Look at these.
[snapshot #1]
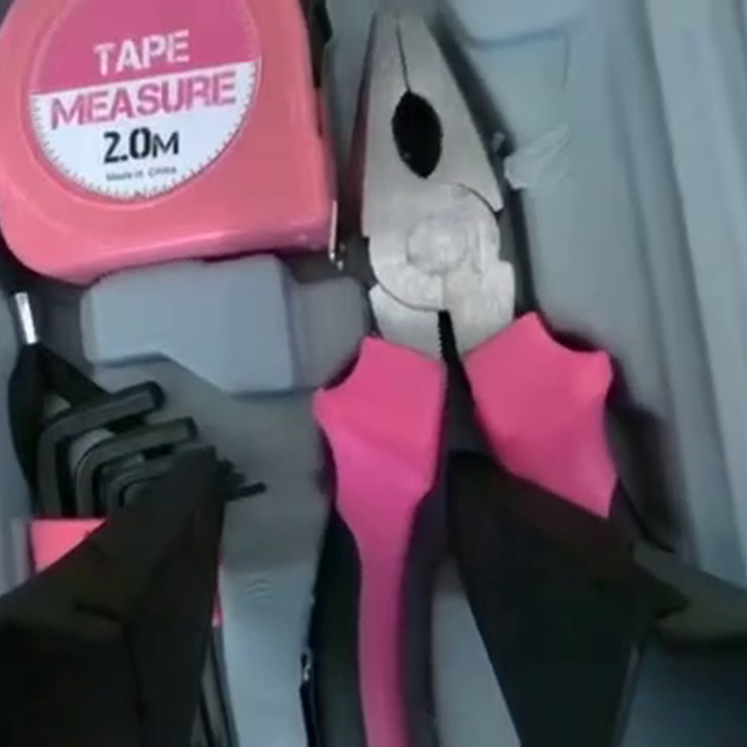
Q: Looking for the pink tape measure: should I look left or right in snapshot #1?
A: left
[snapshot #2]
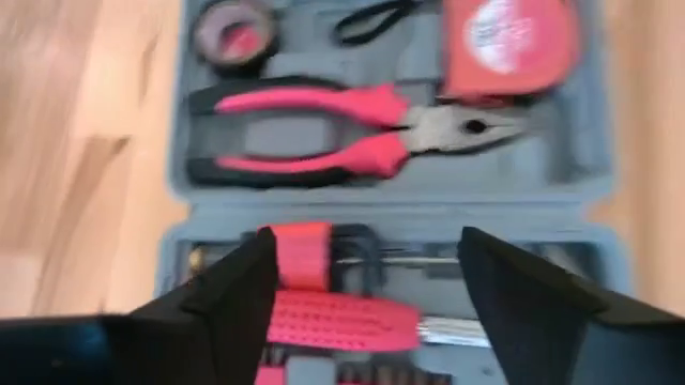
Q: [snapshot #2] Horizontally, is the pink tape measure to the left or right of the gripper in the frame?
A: right
